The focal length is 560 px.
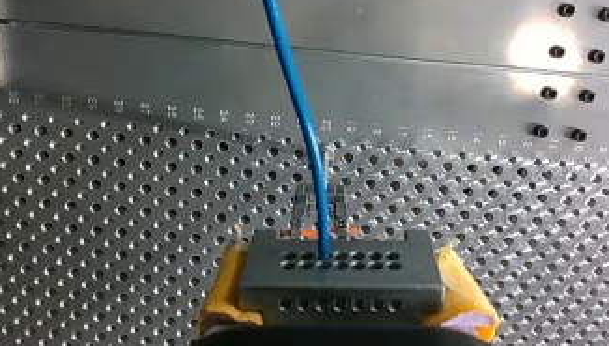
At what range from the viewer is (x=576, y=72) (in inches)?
16.54

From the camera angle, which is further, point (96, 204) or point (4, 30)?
point (96, 204)

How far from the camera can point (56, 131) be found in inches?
17.65

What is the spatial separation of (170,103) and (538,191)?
0.300 meters

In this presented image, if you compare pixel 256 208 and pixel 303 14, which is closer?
pixel 303 14

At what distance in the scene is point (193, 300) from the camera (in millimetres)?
491

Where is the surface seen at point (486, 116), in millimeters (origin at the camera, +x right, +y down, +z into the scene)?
(142, -44, 433)

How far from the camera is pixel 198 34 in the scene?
1.389 ft

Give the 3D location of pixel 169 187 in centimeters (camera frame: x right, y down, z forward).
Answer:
(-10.9, 1.2, 46.1)

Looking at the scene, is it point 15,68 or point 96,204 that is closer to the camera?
point 15,68

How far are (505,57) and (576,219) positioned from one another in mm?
149

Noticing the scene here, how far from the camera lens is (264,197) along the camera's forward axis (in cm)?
45.8

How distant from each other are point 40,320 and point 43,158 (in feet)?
0.481

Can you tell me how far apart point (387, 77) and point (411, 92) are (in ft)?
0.073

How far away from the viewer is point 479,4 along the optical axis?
16.12 inches

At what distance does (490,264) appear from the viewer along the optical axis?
0.468m

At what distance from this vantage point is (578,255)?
0.463 meters

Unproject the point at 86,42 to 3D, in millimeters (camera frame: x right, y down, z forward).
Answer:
(-160, -96, 428)

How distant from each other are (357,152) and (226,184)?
0.108m

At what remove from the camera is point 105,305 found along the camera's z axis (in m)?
0.491

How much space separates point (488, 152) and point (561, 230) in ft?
0.309
